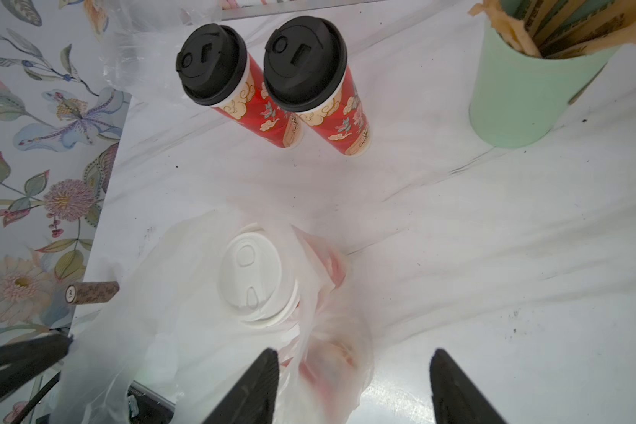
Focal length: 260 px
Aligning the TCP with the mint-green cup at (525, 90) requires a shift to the right.
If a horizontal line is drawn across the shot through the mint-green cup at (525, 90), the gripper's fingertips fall below it.
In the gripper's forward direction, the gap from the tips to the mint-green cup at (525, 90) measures 204 mm.
